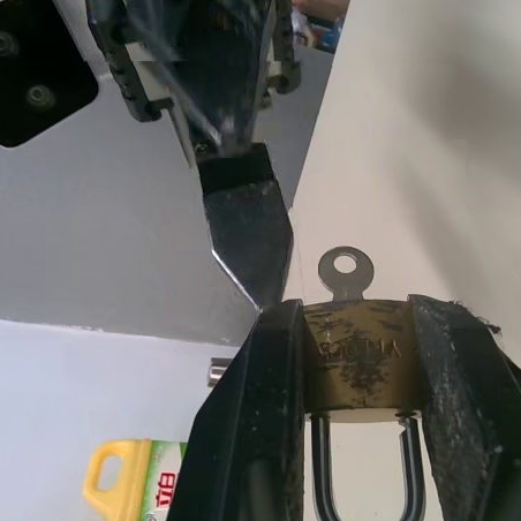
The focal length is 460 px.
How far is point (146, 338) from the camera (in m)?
0.889
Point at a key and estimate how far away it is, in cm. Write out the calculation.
Position in the image: (346, 272)
Edges: (318, 273), (374, 273)
Span in pixels = 374 - 318 = 56 px
Actual span: about 1.6 cm
Depth = focal length * actual span / span in pixels = 460 * 1.6 / 56 = 13.1 cm
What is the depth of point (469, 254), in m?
0.216
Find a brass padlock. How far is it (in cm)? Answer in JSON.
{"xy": [362, 361], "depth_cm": 8.6}
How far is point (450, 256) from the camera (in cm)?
23.3
